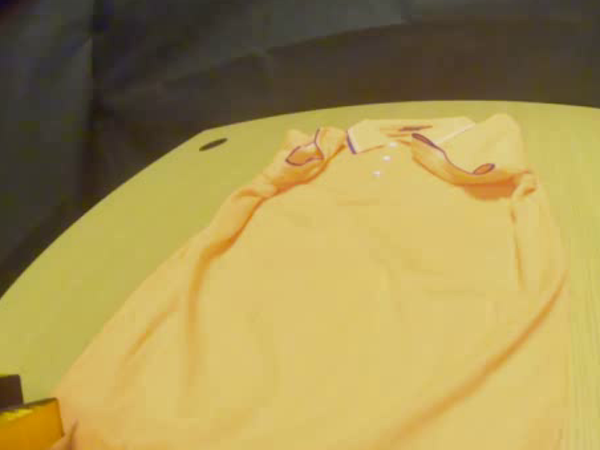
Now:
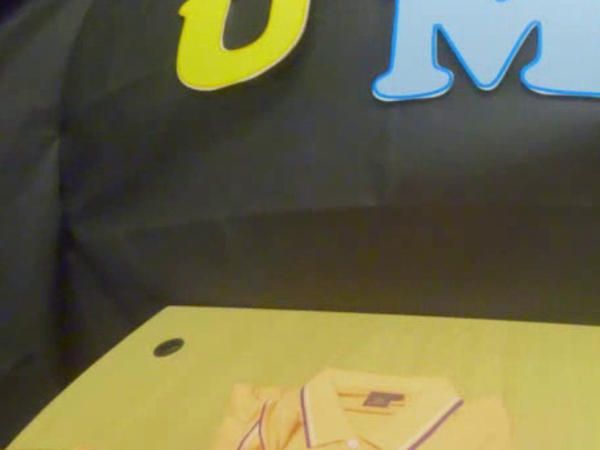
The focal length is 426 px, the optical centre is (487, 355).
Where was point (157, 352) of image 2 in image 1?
[202, 149]
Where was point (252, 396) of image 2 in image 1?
[304, 133]
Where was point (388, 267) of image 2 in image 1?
[412, 69]
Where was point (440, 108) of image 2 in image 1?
out of view
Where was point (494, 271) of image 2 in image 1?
[501, 69]
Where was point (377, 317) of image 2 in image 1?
[402, 108]
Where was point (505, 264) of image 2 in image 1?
[510, 63]
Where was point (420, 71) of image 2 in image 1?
out of view
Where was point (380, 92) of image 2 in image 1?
out of view
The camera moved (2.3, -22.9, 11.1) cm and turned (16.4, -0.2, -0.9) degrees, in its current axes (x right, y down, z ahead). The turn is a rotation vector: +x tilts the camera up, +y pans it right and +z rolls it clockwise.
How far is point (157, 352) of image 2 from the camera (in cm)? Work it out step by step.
Same point in image 1: (202, 149)
Lens distortion: too large to triangulate
Depth ≈ 49.4 cm
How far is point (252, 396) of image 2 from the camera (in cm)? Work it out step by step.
Same point in image 1: (304, 133)
Lens distortion: too large to triangulate
Depth ≈ 40.5 cm
